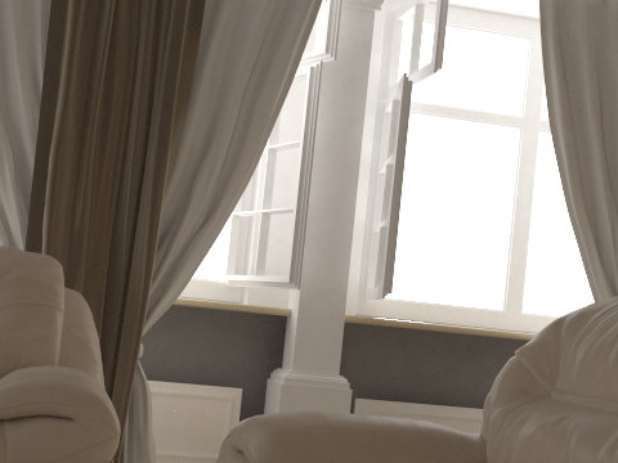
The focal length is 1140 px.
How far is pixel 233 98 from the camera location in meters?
4.29

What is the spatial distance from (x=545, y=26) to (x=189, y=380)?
6.88ft

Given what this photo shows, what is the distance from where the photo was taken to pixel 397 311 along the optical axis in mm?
5283

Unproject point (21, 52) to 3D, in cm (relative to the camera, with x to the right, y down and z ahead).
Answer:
(-103, -64, 413)

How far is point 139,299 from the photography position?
4.08m

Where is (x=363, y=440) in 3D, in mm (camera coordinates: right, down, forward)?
(114, 436, 2363)

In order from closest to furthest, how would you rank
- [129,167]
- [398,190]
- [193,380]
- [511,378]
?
[511,378] → [129,167] → [398,190] → [193,380]

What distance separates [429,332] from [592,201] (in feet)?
3.27

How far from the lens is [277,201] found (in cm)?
507

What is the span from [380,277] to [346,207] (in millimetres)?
364

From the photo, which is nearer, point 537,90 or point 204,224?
point 204,224

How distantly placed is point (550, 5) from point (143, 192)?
180cm

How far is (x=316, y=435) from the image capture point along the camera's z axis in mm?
2351

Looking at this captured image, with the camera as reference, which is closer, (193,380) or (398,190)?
(398,190)

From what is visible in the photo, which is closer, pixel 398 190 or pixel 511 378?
pixel 511 378

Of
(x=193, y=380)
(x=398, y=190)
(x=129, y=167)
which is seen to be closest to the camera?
(x=129, y=167)

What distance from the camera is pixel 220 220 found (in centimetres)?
429

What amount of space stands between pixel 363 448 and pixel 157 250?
2084mm

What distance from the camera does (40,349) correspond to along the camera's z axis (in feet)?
10.8

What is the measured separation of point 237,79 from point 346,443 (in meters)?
2.22

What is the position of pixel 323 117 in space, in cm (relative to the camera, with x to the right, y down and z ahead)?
(6, -47, 476)

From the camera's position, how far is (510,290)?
5417 mm

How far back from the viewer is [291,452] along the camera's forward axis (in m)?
2.30
